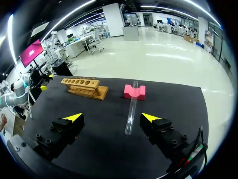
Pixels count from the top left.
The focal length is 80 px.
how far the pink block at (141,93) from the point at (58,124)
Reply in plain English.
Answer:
The segment joining the pink block at (141,93) and the point at (58,124) has a length of 26 centimeters.
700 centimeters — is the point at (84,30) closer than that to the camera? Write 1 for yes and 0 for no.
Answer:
1
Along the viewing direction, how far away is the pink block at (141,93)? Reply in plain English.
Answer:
The pink block at (141,93) sits 27 centimeters from the camera.
